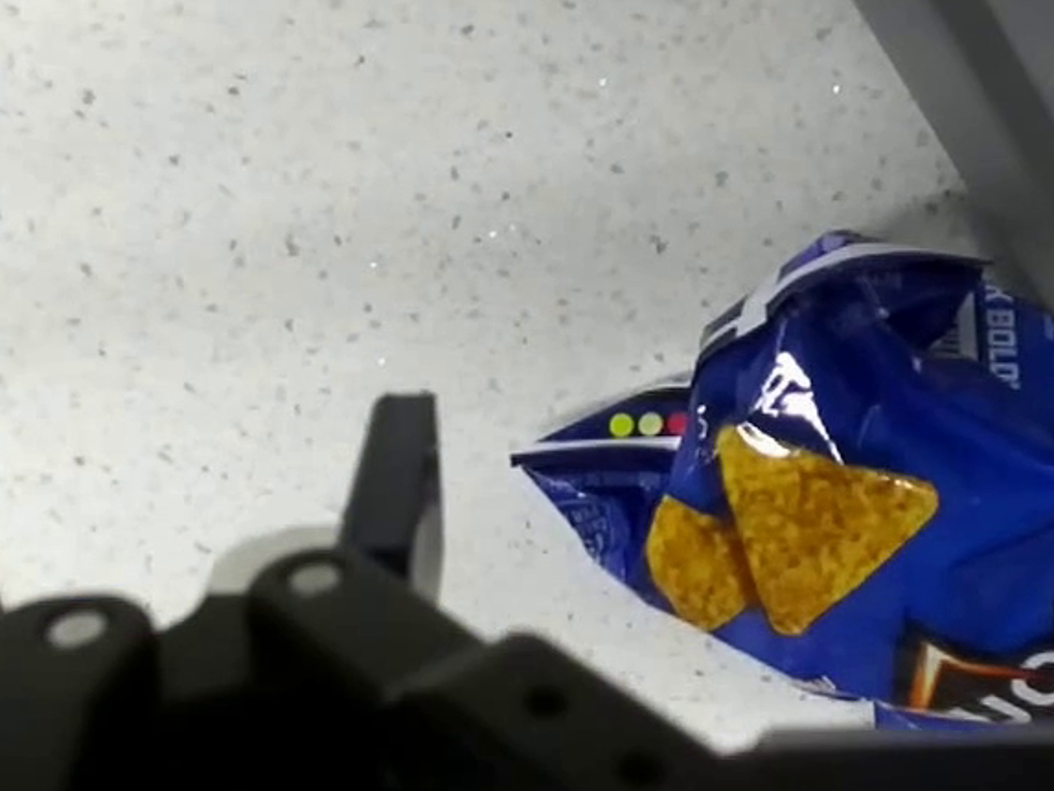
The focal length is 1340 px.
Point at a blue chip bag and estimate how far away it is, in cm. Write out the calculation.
Position in the image: (869, 499)
Edges: (821, 691), (1027, 302)
Apparent size = √((1027 − 821)² + (691 − 302)²) = 440 px
True size ≈ 9.2 cm
Distance from the camera = focal length × true size ÷ apparent size = 1340 × 9.2 ÷ 440 = 28.0 cm
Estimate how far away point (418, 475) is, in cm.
13.6
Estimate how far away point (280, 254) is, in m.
0.297
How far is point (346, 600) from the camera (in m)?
0.110
